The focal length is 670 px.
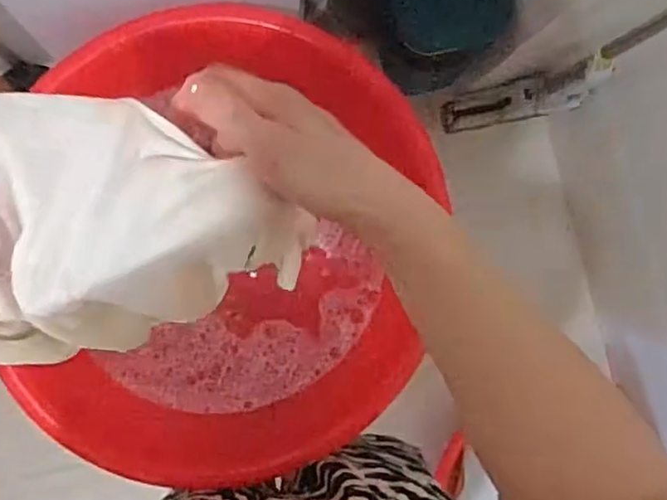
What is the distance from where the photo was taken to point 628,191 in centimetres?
127.0

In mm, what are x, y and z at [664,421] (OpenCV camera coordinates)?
(611, 310, 1276)

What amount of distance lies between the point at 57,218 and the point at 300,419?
556 millimetres

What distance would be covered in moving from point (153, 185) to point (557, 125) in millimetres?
1217

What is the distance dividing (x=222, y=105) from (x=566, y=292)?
128.5cm

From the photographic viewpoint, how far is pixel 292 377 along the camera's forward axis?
883 millimetres

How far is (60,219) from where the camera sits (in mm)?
308

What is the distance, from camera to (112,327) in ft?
1.413

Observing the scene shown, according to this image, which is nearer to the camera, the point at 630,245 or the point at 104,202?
the point at 104,202

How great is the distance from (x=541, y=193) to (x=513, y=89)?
37.9cm

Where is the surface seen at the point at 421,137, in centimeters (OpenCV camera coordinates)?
(10.4, -13.6, 77.8)

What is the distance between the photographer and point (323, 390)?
812 millimetres

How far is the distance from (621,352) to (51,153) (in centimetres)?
129.8

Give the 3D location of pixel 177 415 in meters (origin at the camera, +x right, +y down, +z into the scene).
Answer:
(-0.184, 0.192, 0.808)

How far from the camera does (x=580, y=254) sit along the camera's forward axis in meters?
1.402

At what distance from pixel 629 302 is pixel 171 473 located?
0.932 meters

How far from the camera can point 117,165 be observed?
0.316 m

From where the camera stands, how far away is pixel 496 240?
60.31 inches

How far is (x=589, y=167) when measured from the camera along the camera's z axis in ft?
4.393
